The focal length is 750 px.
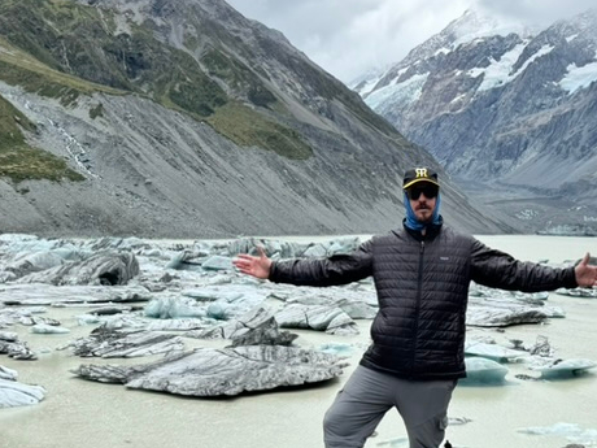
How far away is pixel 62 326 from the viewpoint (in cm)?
5850

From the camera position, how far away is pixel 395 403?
7.88 meters

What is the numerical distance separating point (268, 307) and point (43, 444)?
34.9 meters

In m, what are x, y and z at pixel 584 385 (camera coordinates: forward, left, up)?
(43.38, -17.09, -9.69)

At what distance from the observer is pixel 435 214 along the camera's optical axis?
8100mm

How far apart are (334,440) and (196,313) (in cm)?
5572

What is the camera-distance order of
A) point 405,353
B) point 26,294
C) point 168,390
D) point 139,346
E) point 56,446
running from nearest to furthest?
1. point 405,353
2. point 56,446
3. point 168,390
4. point 139,346
5. point 26,294

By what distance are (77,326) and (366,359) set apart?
53371 mm

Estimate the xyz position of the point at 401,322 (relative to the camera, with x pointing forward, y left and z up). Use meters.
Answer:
(7.78, -1.09, -1.02)

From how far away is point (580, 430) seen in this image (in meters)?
33.2

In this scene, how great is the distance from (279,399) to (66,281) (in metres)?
42.7

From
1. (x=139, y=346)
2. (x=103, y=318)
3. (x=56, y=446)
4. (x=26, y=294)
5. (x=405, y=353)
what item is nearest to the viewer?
(x=405, y=353)

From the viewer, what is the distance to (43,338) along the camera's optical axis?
177 feet

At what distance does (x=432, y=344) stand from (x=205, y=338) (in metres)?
47.0

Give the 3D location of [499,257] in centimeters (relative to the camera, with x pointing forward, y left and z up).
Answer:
(774, -212, -37)

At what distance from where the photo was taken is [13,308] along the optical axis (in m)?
63.4

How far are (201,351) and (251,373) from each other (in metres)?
4.19

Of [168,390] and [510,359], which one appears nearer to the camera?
[168,390]

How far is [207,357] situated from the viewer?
1694 inches

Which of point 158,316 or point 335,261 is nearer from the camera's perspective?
point 335,261

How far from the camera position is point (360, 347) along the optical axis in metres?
54.9

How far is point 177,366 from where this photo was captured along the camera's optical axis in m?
42.3

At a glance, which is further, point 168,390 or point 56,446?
point 168,390
